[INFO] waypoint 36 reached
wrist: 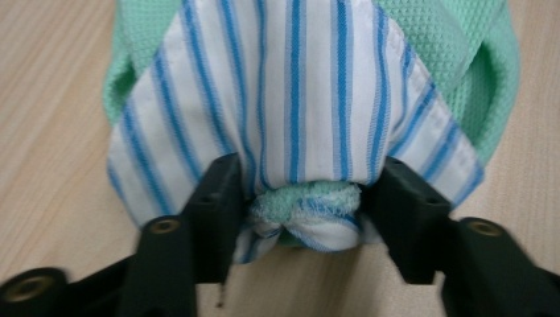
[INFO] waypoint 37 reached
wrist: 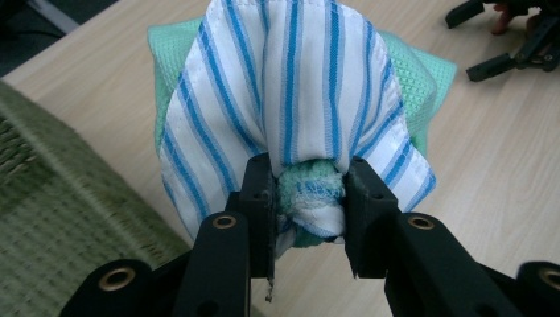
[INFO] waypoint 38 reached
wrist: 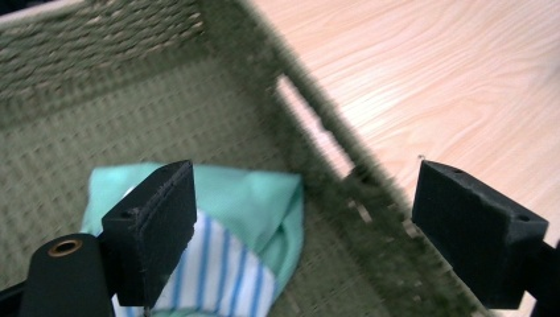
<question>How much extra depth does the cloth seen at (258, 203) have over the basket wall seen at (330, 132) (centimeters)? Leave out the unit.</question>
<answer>5.5</answer>
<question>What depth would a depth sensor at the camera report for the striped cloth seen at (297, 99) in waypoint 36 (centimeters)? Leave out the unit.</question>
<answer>7.6</answer>
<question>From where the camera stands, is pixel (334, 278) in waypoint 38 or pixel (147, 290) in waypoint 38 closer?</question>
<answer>pixel (147, 290) in waypoint 38</answer>
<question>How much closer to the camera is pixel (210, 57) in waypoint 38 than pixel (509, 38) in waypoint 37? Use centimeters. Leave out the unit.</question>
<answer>6.2</answer>
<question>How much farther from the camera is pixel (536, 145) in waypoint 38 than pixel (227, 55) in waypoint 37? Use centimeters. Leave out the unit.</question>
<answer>19.7</answer>
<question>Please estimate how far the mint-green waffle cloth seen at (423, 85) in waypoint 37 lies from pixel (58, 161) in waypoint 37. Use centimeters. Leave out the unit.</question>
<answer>19.0</answer>
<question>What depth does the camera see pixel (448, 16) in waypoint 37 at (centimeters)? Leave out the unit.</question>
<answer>35.4</answer>
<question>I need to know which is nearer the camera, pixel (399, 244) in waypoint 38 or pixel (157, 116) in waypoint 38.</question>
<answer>pixel (399, 244) in waypoint 38</answer>
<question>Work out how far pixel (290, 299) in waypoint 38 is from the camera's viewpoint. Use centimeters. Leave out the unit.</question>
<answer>21.6</answer>
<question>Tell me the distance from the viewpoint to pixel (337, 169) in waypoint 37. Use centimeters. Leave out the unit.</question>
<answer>9.0</answer>
